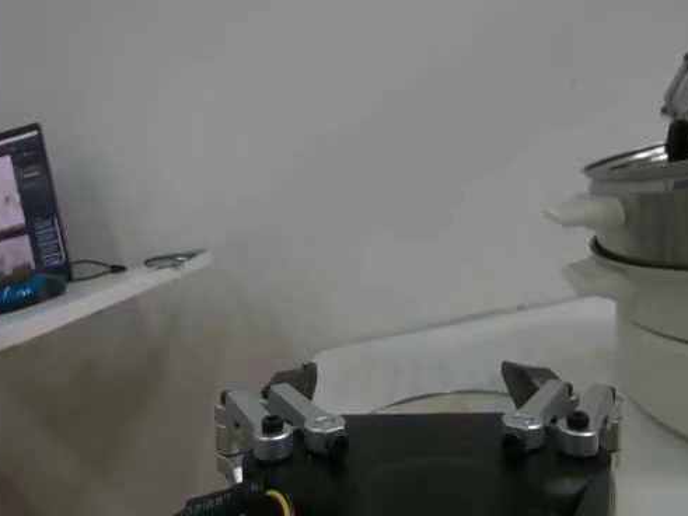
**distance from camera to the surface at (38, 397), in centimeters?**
About 96.7 cm.

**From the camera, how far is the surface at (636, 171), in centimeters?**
About 30.9 cm.

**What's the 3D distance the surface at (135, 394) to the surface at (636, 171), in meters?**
About 0.915 m.

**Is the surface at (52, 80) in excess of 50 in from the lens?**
No.

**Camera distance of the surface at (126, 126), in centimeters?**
About 81.5 cm.

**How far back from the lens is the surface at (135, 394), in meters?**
About 0.914 m.

